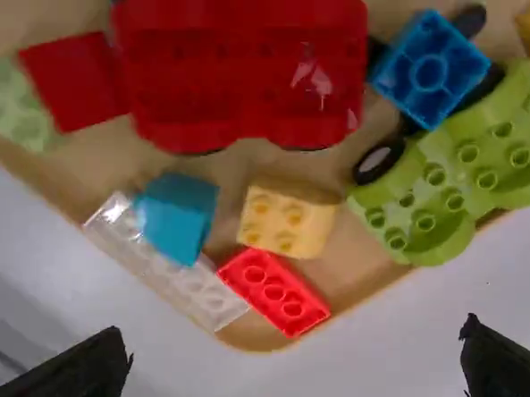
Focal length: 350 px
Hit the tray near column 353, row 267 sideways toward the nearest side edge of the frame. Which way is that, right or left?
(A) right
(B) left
(A)
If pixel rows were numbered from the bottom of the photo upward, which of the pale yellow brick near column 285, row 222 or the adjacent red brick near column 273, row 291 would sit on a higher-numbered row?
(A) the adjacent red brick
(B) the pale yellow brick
(B)
